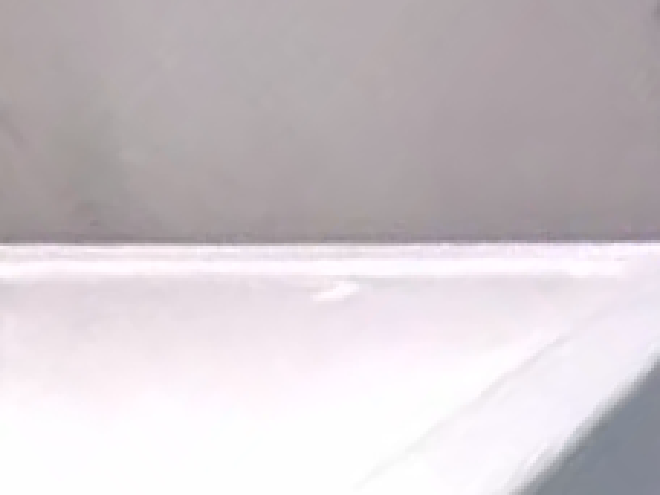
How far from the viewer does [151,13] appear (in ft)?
3.124

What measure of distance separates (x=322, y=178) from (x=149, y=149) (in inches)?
3.66

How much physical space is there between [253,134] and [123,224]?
0.275 ft

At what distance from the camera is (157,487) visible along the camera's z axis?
768mm

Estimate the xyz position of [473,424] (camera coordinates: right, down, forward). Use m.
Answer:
(0.055, 0.069, 0.727)

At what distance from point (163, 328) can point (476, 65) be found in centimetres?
23.9

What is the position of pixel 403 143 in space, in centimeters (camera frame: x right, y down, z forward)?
(3.7, -5.2, 93.1)

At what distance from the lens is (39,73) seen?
0.960 m

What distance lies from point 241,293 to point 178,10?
0.251 meters

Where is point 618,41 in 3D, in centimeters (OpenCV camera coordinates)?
(13.1, -9.4, 85.9)

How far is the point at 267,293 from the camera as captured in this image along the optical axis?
74.3 cm

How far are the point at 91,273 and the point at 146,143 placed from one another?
0.721ft

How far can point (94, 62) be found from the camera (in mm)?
957

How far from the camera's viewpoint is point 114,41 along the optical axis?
0.956 meters

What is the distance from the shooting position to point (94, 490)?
2.515 ft

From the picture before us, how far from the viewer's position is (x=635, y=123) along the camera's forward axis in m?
0.869

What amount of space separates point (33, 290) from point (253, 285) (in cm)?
9.0

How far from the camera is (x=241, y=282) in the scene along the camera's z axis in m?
0.745
